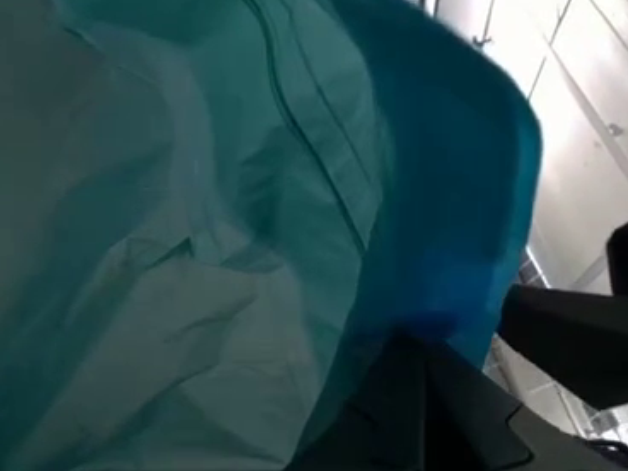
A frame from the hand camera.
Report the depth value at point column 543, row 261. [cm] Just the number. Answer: 431.8
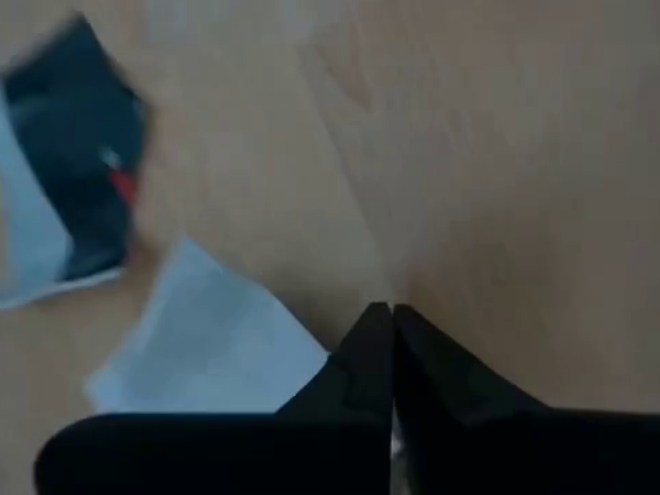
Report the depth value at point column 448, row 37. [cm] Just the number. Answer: 12.8
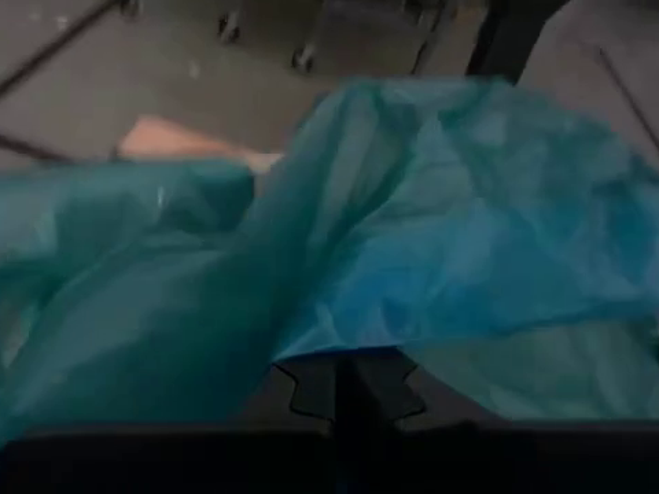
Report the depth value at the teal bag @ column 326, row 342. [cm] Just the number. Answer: 8.4
